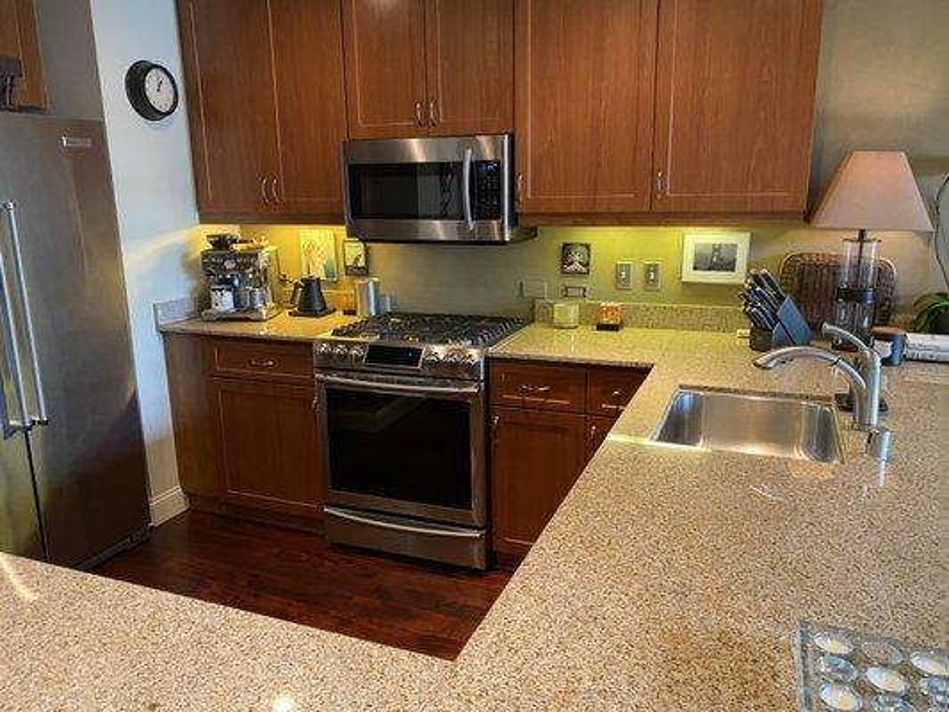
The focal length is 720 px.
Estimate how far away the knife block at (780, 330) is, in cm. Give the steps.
Edges: (750, 345), (813, 334)
Real span ~ 22.2 cm
Span in the image = sqrt((813 - 750)**2 + (345 - 334)**2) = 64 px
Distance from the camera = focal length * real span / span in the image = 720 * 22.2 / 64 = 249.8 cm
